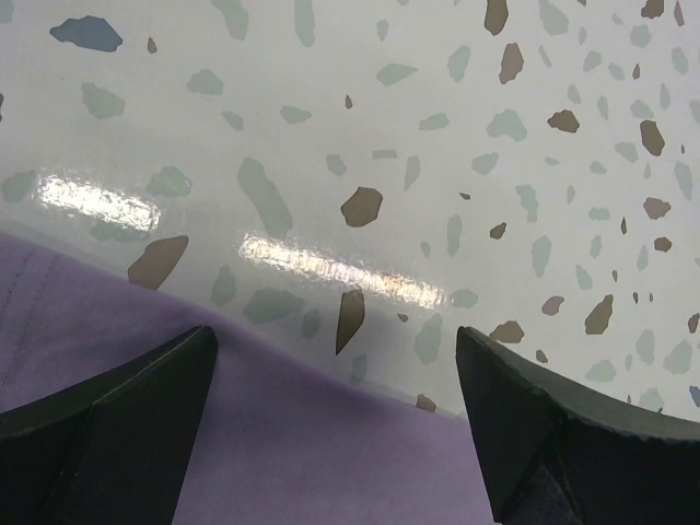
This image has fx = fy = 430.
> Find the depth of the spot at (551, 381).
Approx. 0.095m.
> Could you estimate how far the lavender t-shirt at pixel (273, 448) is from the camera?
Approx. 0.160m.
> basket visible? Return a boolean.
False
